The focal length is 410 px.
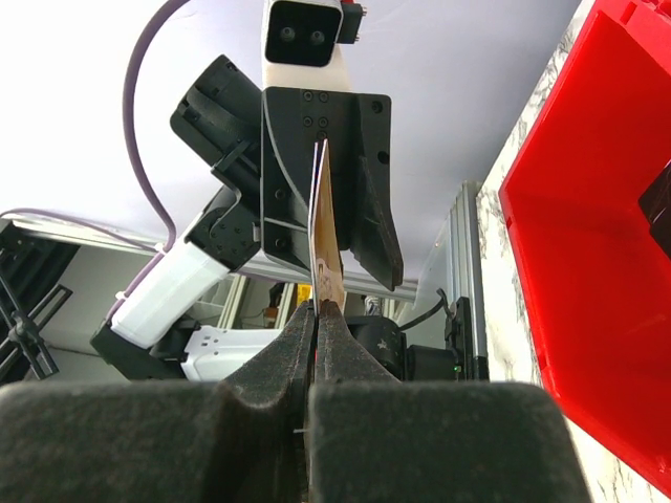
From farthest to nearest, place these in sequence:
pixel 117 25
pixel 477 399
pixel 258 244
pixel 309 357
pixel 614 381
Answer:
1. pixel 117 25
2. pixel 258 244
3. pixel 614 381
4. pixel 309 357
5. pixel 477 399

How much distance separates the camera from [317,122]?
243mm

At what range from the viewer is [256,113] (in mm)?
312

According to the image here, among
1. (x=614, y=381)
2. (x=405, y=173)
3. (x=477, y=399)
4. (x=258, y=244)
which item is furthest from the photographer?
(x=405, y=173)

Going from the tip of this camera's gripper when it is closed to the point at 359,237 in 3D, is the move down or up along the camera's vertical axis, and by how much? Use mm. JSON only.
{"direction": "up", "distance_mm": 30}

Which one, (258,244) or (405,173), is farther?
(405,173)

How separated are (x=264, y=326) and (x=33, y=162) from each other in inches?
68.65

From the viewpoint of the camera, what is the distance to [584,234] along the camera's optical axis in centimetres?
23.0

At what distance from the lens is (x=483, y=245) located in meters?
0.51

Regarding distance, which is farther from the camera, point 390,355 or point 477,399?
point 390,355

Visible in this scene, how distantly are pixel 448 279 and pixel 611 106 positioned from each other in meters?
0.43

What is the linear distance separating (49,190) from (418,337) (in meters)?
0.75

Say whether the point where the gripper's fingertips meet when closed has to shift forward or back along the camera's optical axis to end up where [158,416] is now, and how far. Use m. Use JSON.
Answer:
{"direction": "back", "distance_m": 0.117}

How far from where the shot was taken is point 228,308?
2.33 m

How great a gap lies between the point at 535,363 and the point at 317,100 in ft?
0.88

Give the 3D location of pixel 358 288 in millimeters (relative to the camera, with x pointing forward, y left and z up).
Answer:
(847, -39, -70)

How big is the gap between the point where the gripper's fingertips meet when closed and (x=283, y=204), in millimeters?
117

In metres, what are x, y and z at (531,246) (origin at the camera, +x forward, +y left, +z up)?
(0.218, -0.103, 0.004)

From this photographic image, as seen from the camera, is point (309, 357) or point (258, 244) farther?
point (258, 244)

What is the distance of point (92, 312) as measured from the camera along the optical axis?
2729 mm

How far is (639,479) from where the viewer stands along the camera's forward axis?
8.36 inches

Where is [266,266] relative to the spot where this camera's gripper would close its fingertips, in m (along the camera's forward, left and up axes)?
(0.693, 0.141, -0.005)

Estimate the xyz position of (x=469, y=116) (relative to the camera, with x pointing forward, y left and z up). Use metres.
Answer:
(0.533, -0.170, 0.179)

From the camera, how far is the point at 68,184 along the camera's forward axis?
29.95 inches

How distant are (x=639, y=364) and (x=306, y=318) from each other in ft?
0.50

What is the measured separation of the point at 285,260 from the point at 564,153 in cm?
16.9

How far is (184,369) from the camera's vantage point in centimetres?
49.0
